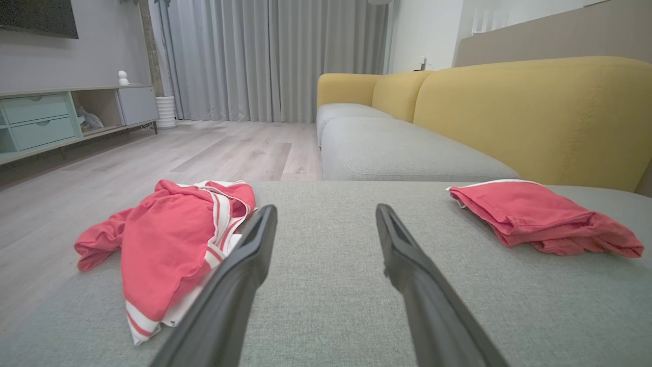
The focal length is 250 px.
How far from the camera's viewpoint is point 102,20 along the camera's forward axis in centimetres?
219.5

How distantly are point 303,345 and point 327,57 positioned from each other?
3867 millimetres

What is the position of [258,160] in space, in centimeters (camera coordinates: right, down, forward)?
(-52.4, -26.3, 193.0)

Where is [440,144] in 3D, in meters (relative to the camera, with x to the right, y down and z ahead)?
(0.432, -0.190, 0.933)

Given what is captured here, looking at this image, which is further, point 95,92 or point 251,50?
point 251,50

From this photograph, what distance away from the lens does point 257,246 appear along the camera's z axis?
8.0cm

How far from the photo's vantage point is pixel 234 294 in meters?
0.065

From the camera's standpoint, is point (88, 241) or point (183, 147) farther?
point (183, 147)

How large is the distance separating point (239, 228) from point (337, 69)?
3719mm

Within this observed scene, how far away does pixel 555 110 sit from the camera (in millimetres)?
688

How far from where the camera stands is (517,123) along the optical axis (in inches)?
32.23

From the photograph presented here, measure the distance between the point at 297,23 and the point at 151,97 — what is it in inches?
81.07

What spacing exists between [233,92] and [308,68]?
3.755 feet

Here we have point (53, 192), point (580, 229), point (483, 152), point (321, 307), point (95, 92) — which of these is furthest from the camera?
point (95, 92)

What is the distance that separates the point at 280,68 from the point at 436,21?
85.30 inches

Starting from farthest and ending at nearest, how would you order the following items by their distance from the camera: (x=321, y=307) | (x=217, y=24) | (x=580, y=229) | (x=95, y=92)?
(x=217, y=24)
(x=95, y=92)
(x=580, y=229)
(x=321, y=307)

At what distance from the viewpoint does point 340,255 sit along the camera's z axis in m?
0.285

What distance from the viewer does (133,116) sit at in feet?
7.450

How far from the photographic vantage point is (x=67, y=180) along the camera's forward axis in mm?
1456

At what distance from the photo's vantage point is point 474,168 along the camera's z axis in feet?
2.411

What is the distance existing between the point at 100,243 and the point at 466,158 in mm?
893

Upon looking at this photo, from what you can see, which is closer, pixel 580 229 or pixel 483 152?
pixel 580 229

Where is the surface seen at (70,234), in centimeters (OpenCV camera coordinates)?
(-104.6, 16.1, 96.8)
